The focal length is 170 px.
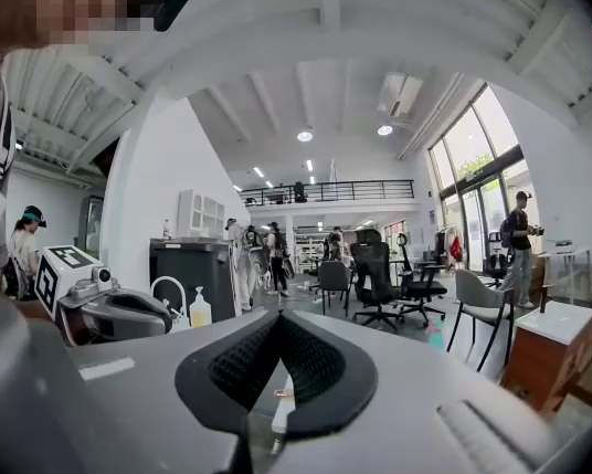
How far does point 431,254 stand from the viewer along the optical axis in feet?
16.421

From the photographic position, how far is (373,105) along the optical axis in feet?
15.348

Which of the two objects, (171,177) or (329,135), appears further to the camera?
(329,135)

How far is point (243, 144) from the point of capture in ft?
22.903

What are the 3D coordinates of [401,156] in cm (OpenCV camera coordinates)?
(461.5, -339.3, 616.7)

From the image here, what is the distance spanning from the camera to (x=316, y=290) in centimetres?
375.8

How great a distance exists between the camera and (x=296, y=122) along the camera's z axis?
19.757 feet

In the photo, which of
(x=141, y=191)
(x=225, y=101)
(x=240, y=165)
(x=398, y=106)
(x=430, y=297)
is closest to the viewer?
(x=141, y=191)

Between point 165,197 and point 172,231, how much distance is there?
21.27 inches

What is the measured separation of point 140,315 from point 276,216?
675.4 centimetres

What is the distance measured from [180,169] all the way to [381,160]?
7.433 metres

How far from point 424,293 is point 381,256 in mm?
856

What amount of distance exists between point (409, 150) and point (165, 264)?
26.581 ft

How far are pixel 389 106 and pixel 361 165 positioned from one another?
2.964 metres

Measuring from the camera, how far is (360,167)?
21.966 ft

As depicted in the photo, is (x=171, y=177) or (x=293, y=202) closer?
(x=171, y=177)

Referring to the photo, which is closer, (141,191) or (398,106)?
(141,191)

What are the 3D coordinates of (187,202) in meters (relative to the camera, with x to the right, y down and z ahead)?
(-1.724, -0.533, 2.294)

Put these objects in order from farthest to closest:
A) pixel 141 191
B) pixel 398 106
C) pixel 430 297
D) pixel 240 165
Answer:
1. pixel 240 165
2. pixel 398 106
3. pixel 430 297
4. pixel 141 191

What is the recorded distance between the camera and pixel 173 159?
6.823 ft

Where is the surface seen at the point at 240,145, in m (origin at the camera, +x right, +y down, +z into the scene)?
(-2.616, -4.372, 6.992)

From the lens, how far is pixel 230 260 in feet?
4.631

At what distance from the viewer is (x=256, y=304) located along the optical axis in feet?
9.389
